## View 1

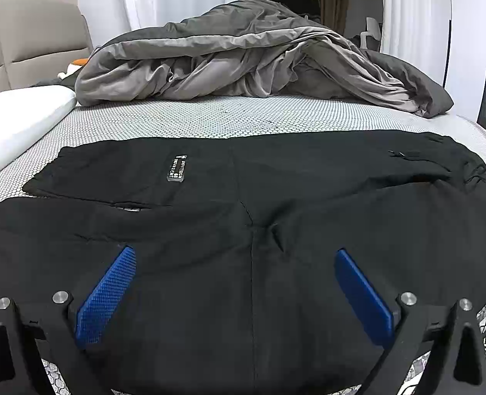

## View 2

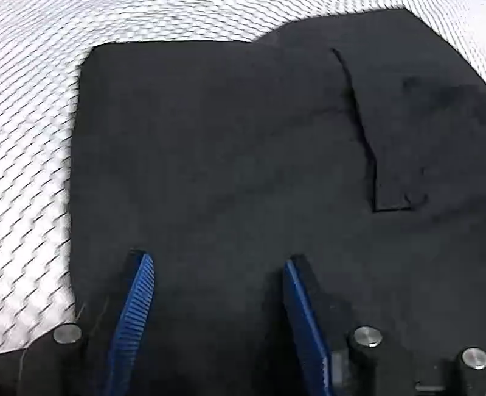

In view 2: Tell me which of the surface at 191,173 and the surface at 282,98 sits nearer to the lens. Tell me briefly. The surface at 191,173, it seems.
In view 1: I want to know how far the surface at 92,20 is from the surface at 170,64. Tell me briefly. Somewhere around 69.1 in.
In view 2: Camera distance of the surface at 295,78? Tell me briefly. The depth is 7.6 in.
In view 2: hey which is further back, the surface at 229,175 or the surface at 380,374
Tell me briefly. The surface at 229,175 lies farther out.
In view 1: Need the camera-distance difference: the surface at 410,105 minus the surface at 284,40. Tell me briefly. 5.6 in, approximately.
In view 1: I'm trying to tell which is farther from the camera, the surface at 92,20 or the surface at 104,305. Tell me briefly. The surface at 92,20 is the farther one.
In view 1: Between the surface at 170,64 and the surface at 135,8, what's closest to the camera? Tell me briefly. That's the surface at 170,64.
